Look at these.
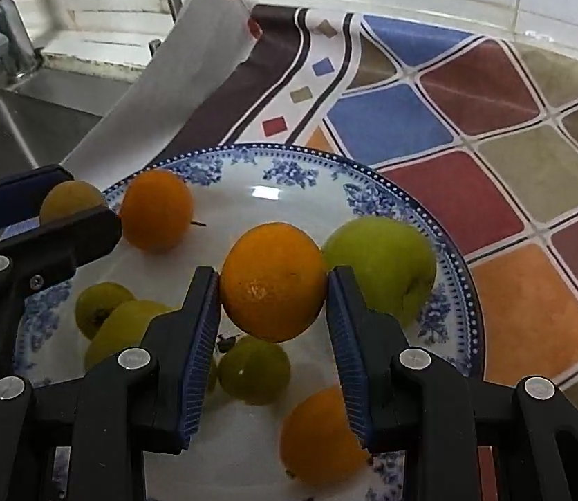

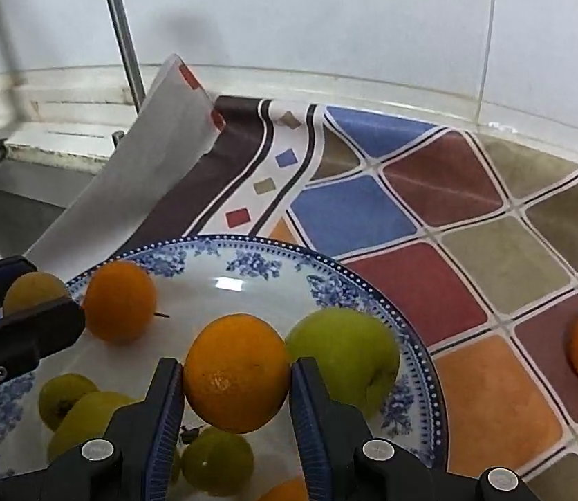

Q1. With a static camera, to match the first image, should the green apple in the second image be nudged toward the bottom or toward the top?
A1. toward the top

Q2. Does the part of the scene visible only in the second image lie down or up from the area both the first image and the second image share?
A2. up

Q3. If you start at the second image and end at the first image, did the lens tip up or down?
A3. down

